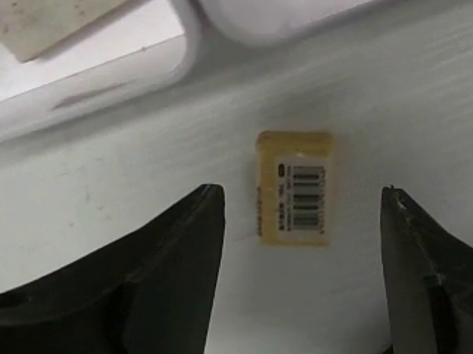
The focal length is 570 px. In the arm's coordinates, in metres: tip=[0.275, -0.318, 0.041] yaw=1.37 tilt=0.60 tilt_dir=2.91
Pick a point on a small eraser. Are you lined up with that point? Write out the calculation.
Small eraser: at (293, 160)
Going straight down, the gripper lands at: (300, 180)
Offset right in the image ≈ -0.002 m
Offset up in the image ≈ 0.007 m
Image right, in the arm's axes = (cos(yaw), sin(yaw)) = (cos(1.37), sin(1.37)) = (0.199, 0.980)
Image up, in the arm's axes = (-sin(yaw), cos(yaw)) = (-0.980, 0.199)
Move = offset right · image right + offset up · image up = -0.002 · (0.199, 0.980) + 0.007 · (-0.980, 0.199) = (-0.007, -0.001) m
Target = tip + move = (0.275, -0.318) + (-0.007, -0.001) = (0.268, -0.319) m
Length of the move = √((-0.007)² + (-0.001)²) = 0.007 m
Lined up (within 0.02 m)? 0.007 < 0.02, so yes
